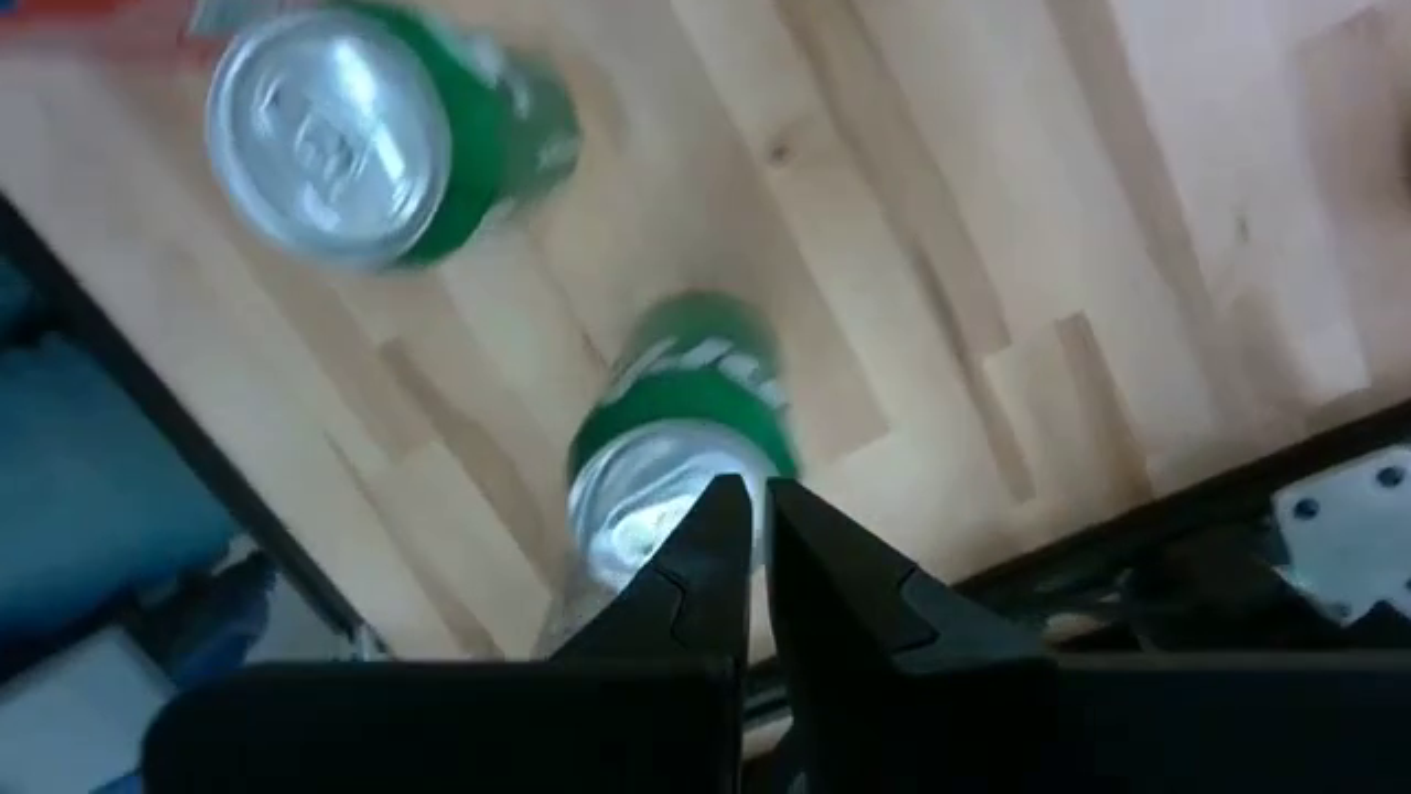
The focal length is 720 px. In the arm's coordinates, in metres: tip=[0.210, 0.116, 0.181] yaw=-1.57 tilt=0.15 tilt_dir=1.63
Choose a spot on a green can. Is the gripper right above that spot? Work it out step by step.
Green can: at (675, 442)
Where the gripper would land: (804, 273)
Offset right in the image: about -0.028 m
Offset up in the image: about -0.019 m
Image right, in the arm's axes = (cos(yaw), sin(yaw)) = (cos(-1.57), sin(-1.57)) = (0.001, -1.000)
Image up, in the arm's axes = (-sin(yaw), cos(yaw)) = (1.000, 0.001)
Move = offset right * image right + offset up * image up = -0.028 * (0.001, -1.000) + (-0.019) * (1.000, 0.001) = (-0.019, 0.028) m
Target = tip + move = (0.210, 0.116) + (-0.019, 0.028) = (0.191, 0.144) m
Length of the move = sqrt((-0.019)^2 + 0.028^2) = 0.034 m
Lined up (within 0.02 m)? 0.034 >= 0.02, so no
